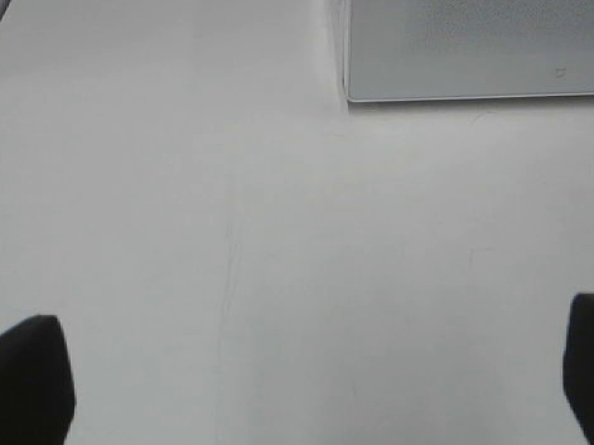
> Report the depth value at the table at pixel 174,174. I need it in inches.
19.3
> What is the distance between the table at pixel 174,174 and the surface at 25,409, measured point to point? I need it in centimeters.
39.2
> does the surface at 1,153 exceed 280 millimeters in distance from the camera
Yes
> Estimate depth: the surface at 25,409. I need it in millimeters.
107
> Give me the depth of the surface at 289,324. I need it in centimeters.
40.2
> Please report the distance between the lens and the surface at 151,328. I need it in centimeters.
40.8
